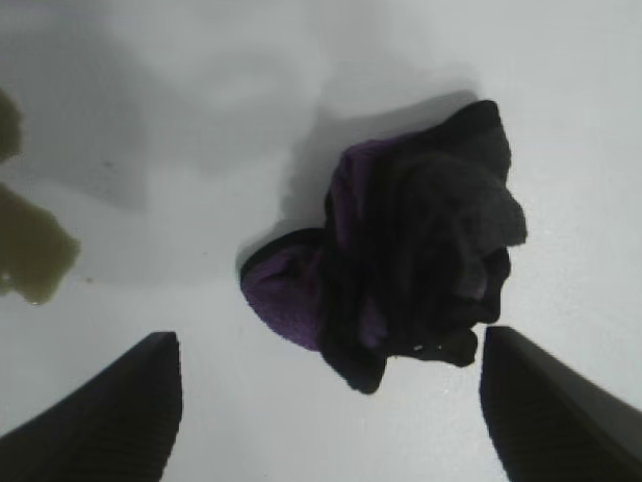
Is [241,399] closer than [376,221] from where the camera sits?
No

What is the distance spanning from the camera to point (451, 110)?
0.561ft

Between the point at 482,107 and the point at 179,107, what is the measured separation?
0.303 ft

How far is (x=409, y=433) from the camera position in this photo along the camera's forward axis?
0.679ft

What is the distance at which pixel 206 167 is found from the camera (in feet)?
0.553

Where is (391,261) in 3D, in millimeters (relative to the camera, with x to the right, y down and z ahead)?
(19, 6, 142)

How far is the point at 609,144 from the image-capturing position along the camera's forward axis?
17.8cm

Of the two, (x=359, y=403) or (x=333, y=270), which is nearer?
(x=333, y=270)

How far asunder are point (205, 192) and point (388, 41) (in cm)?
7.4

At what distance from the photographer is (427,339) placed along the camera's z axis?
5.48 inches

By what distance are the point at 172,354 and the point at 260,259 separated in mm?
64

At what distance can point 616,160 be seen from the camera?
0.180 metres

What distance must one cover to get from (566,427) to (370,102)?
113 millimetres

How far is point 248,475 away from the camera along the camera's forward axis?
8.16 inches

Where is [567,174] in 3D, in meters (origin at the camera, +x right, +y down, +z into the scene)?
(0.083, -0.022, 0.180)

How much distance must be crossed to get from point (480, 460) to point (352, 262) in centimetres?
11.6

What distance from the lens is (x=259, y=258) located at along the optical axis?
0.576 feet

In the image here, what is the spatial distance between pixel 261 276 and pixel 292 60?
0.224ft

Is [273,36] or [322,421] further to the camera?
[322,421]

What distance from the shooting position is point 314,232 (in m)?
0.175

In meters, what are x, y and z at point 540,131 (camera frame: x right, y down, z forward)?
(0.072, -0.036, 0.175)
